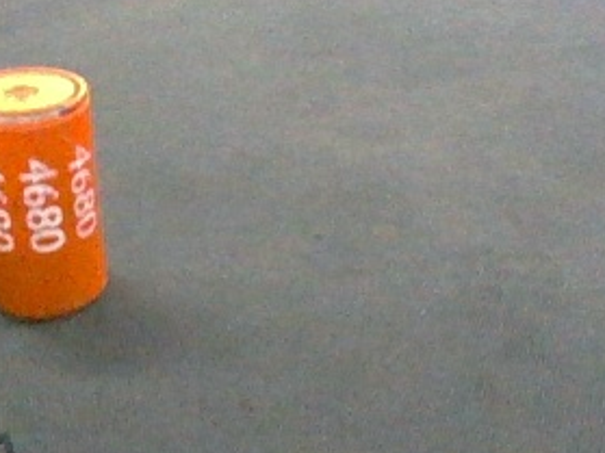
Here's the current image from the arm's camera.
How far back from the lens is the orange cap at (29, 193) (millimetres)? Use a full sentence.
The orange cap at (29, 193) is at a depth of 308 millimetres.
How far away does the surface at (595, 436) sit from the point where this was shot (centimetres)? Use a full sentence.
The surface at (595, 436) sits 28.9 centimetres from the camera.
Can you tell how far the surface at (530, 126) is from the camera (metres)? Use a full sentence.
The range from the camera to the surface at (530, 126) is 0.547 metres.
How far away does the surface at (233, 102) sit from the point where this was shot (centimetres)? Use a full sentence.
From where the picture was taken, the surface at (233, 102) is about 56.3 centimetres away.
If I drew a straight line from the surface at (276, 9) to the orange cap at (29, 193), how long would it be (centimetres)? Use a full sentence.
Measured in 3D, the distance from the surface at (276, 9) to the orange cap at (29, 193) is 51.9 centimetres.
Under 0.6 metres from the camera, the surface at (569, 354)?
Yes
